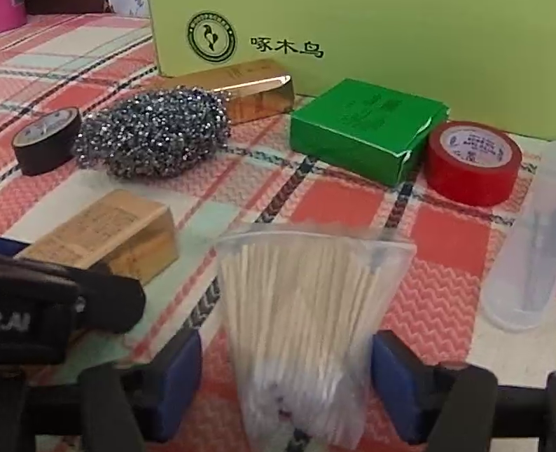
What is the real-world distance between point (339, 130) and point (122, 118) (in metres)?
0.100

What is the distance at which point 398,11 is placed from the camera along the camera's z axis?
25.3cm

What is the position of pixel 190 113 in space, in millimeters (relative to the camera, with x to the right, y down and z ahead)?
(-41, -52, 236)

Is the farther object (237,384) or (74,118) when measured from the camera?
(74,118)

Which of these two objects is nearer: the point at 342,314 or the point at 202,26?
the point at 342,314

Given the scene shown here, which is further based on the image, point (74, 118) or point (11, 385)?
point (74, 118)

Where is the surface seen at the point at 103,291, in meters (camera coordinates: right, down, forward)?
(-0.050, 0.019, 0.142)

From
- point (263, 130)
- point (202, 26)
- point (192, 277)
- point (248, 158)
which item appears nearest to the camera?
point (192, 277)

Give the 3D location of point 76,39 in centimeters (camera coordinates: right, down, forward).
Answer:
(-18.5, -17.0, 43.1)

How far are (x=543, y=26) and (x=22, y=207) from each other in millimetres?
275

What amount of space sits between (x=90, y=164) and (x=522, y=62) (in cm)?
22.0

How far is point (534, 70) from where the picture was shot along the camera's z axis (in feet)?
0.793

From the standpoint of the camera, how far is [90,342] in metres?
0.166

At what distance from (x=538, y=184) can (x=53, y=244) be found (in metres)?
0.211

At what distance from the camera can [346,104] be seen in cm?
25.9

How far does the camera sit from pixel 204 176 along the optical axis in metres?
0.245

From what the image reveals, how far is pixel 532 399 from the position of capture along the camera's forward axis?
0.284 ft

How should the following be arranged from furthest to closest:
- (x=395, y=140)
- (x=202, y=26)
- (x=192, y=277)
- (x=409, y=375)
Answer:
1. (x=202, y=26)
2. (x=395, y=140)
3. (x=192, y=277)
4. (x=409, y=375)

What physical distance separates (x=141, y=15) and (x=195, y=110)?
345 mm

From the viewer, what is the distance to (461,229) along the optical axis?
21.1cm

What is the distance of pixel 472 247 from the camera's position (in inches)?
7.95

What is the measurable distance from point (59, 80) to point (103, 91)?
0.168 ft

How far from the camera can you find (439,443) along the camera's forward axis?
7.0 centimetres
